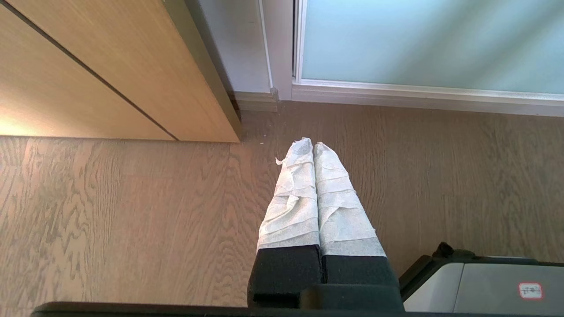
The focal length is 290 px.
- pixel 427,107 vs the tan wooden panel @ 110,74 closest: the tan wooden panel @ 110,74
- pixel 434,270 camera distance: 0.44 meters
- farther one between pixel 259,199 and pixel 39,104: pixel 259,199
- far object pixel 223,199 vs pixel 476,299: pixel 223,199
